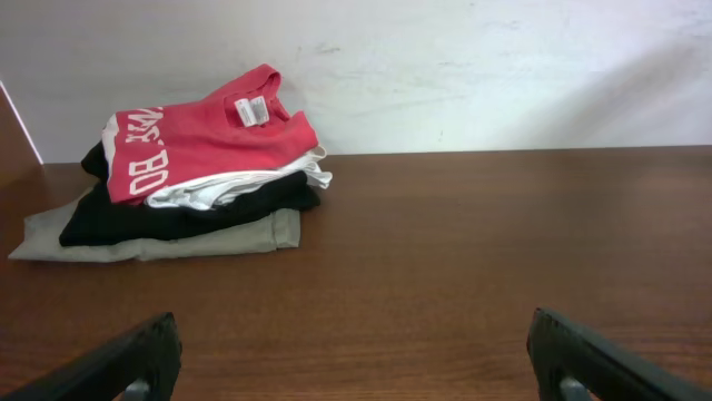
How far apart are the jaw tips and the dark fabric at (107,223)?
Answer: about 37.9 cm
How far are the tips of the gripper jaws from the garment at (206,193)?
Answer: about 34.1 cm
